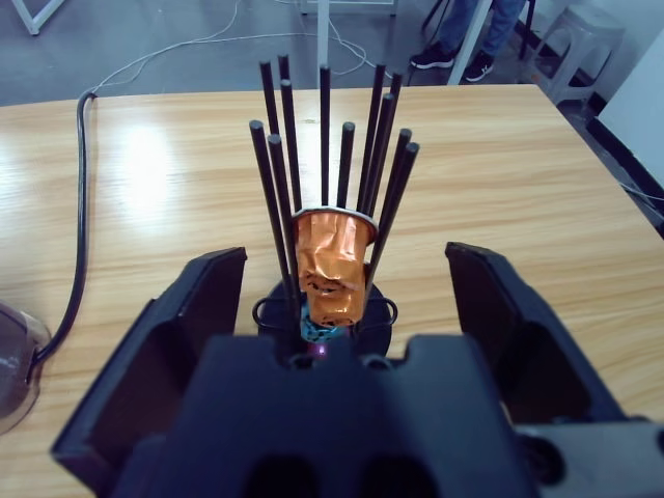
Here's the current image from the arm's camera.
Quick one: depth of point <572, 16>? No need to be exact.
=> 161 cm.
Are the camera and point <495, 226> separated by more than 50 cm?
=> no
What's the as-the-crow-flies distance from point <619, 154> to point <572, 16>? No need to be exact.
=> I get 80 cm.
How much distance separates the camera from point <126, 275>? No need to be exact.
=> Estimated at 27 cm.
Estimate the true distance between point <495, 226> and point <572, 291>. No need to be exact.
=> ~10 cm
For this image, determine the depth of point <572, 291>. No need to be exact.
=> Roughly 30 cm.
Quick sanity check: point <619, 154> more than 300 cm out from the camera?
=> no
